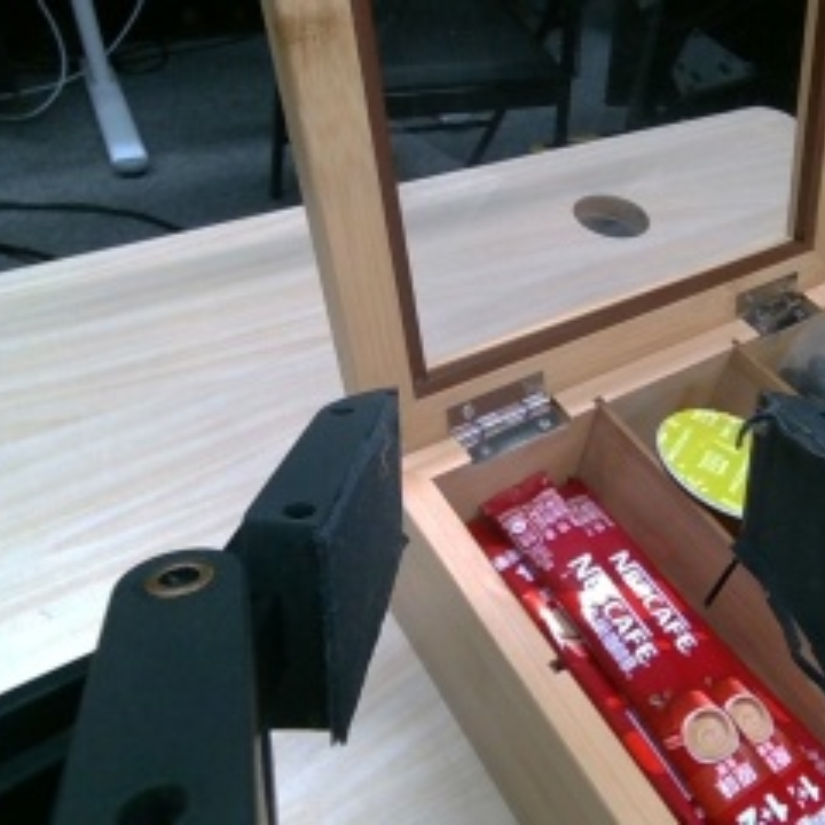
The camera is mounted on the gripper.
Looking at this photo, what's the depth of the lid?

25.2 centimetres

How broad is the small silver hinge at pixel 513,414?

1.8 centimetres

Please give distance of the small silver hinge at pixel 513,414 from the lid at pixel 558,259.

5.4 centimetres

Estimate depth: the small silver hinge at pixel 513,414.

24.9 centimetres

